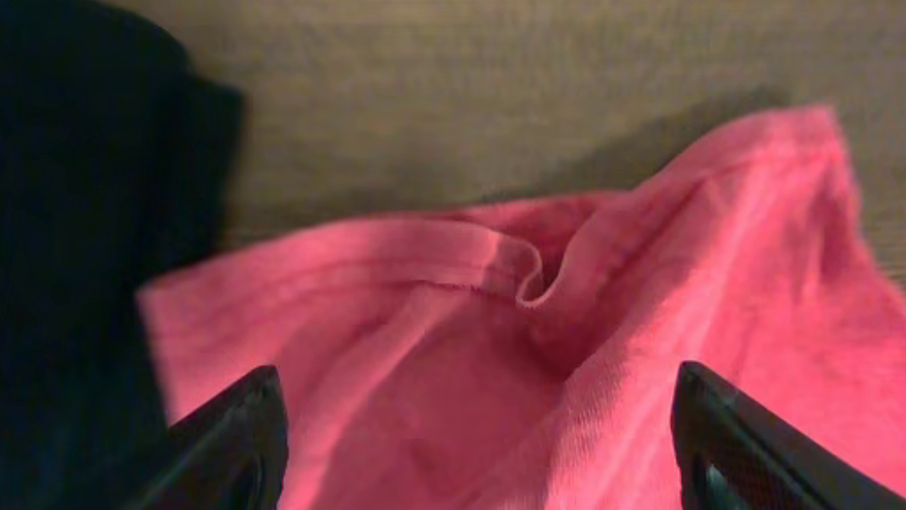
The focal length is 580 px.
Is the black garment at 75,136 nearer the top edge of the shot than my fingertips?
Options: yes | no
yes

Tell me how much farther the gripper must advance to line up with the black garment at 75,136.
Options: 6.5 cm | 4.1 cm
4.1 cm

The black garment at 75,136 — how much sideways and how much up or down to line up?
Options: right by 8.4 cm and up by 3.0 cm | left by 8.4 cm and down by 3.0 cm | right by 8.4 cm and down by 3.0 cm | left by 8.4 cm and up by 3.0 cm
left by 8.4 cm and up by 3.0 cm

